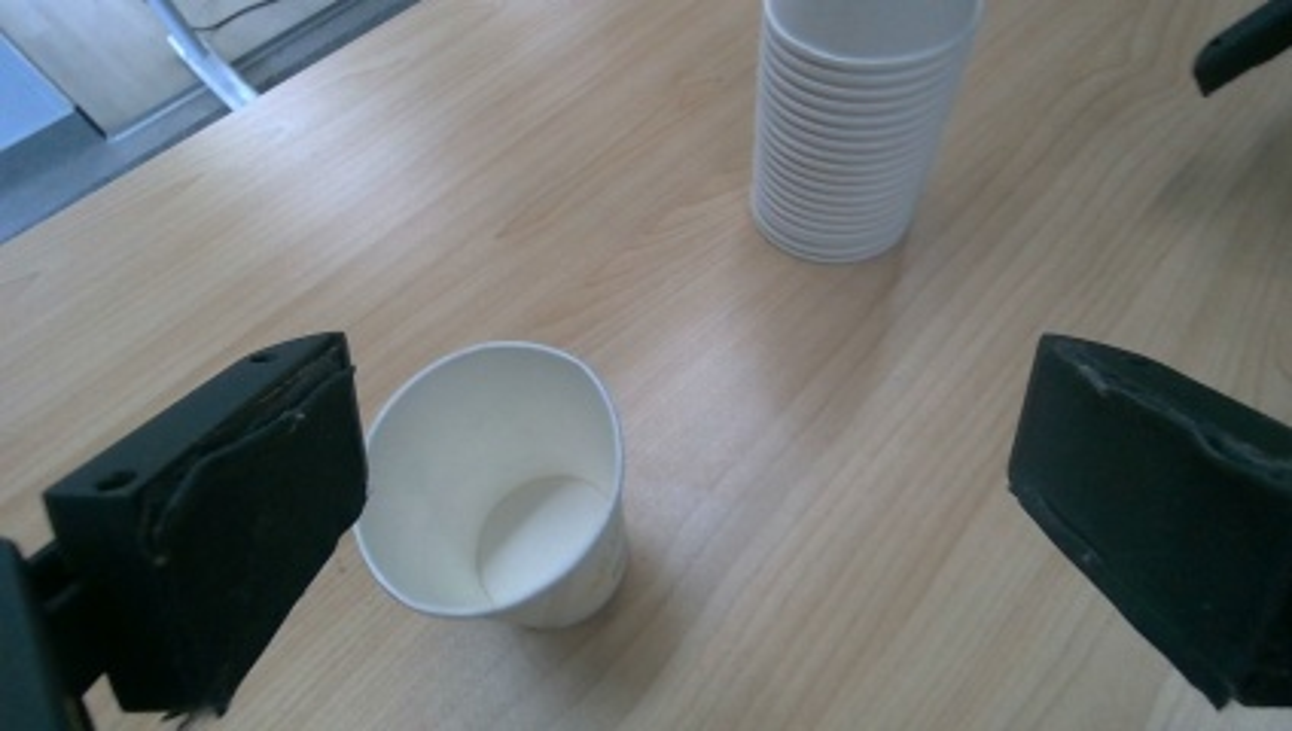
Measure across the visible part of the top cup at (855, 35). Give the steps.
Physical size ≈ 6.1 cm
Opposite edges: (778, 35), (970, 35)
Apparent size = 970 − 778 = 192 px
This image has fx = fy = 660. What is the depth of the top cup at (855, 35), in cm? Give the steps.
Distance from the camera = focal length × physical size ÷ apparent size = 660 × 6.1 ÷ 192 = 21.0 cm
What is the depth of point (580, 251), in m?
0.309
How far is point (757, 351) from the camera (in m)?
0.271
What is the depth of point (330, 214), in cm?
34.0
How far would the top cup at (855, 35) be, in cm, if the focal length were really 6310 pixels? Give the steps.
Distance from the camera = focal length × physical size ÷ apparent size = 6310 × 6.1 ÷ 192 = 200.5 cm
